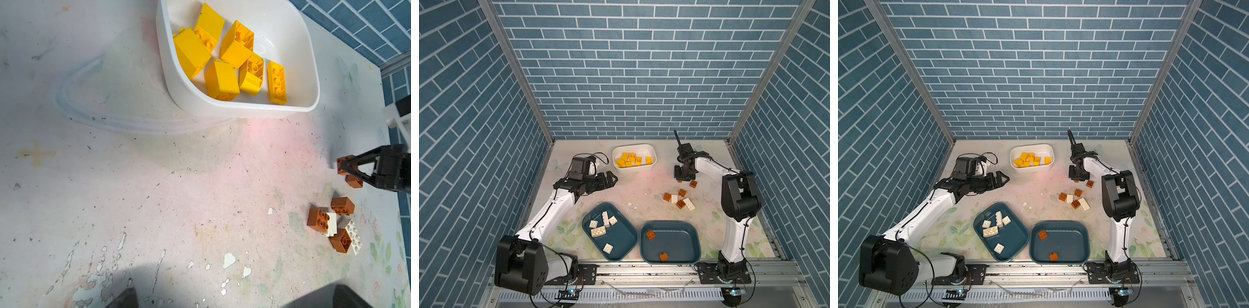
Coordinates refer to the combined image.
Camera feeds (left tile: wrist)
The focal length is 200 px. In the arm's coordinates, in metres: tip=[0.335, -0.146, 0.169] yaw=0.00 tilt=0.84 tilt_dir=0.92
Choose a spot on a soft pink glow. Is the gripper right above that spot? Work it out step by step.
Soft pink glow: at (265, 132)
Where the gripper would land: (152, 250)
Error right in the image ≈ 0.170 m
Error up in the image ≈ 0.166 m
Image right, in the arm's axes = (cos(yaw), sin(yaw)) = (cos(0.00), sin(0.00)) = (1.000, 0.000)
Image up, in the arm's axes = (-sin(yaw), cos(yaw)) = (0.000, 1.000)
Move = error right × image right + error up × image up = 0.170 × (1.000, 0.000) + 0.166 × (0.000, 1.000) = (0.170, 0.166) m
New position = tip + move = (0.335, -0.146) + (0.170, 0.166) = (0.505, 0.020) m
Distance to move = √(0.170² + 0.166²) = 0.238 m
Lined up (within 0.02 m)? 0.238 ≥ 0.02, so no
